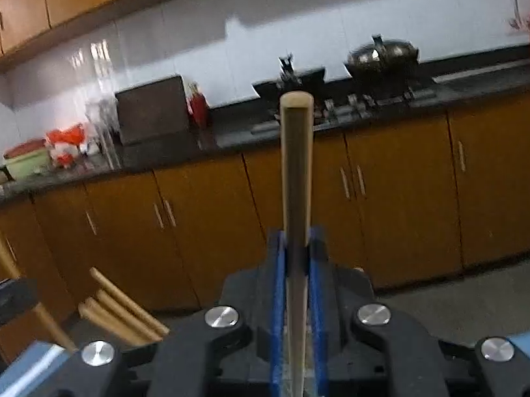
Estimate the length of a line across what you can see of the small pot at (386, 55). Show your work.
Physical size ≈ 29.5 cm
Edges: (347, 58), (418, 50)
Size in the image = √((418 − 347)² + (58 − 50)²) = 71 px
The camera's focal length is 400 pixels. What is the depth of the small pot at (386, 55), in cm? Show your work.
Depth = focal length × physical size / size in the image = 400 × 29.5 / 71 = 166.2 cm
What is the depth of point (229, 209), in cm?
154.2
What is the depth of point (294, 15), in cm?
191.7
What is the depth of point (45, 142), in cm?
208.5
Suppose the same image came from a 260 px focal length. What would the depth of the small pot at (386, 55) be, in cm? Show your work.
Depth = focal length × physical size / size in the image = 260 × 29.5 / 71 = 108.0 cm
